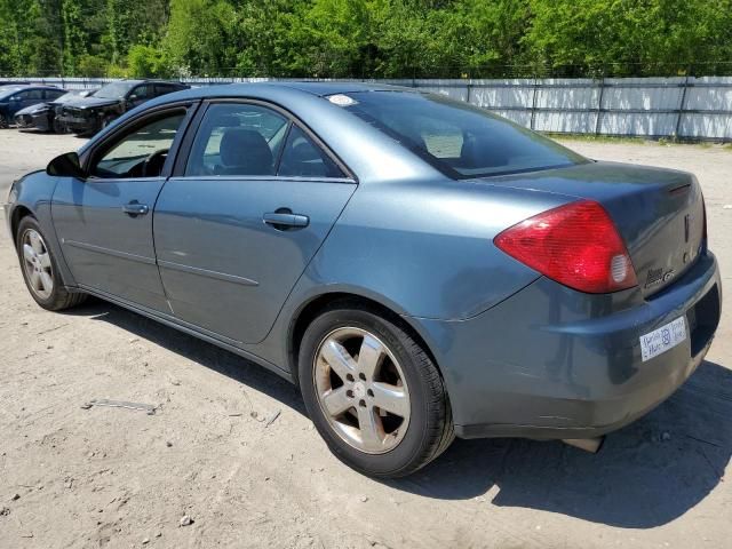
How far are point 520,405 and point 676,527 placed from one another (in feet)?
2.59

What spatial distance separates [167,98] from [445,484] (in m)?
2.54

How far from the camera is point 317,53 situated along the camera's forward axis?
34062mm

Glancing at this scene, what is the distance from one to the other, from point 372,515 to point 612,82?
23.6 meters

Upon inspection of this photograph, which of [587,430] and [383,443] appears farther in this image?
[383,443]

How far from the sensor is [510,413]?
225 cm

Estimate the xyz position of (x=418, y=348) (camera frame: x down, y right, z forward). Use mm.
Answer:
(273, 192, 2371)

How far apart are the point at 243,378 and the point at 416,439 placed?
150 centimetres

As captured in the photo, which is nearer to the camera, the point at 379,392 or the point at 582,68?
the point at 379,392

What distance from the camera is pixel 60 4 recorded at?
219ft

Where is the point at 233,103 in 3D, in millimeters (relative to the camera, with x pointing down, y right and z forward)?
(-857, -662, 3215)

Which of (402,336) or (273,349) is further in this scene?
(273,349)

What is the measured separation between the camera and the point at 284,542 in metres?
2.33

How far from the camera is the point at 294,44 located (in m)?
35.0

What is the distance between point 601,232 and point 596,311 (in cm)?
26

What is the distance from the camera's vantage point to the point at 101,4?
7025 cm

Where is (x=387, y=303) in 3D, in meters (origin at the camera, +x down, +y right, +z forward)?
(0.11, 0.08, 2.36)

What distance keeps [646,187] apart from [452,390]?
3.44ft

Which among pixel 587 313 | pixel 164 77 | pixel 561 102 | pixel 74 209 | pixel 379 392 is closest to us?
pixel 587 313

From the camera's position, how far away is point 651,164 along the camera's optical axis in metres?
14.7

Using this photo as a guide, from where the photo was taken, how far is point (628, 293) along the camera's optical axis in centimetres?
216

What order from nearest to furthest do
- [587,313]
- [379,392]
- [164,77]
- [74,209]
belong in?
[587,313], [379,392], [74,209], [164,77]

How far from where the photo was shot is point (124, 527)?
7.89 ft
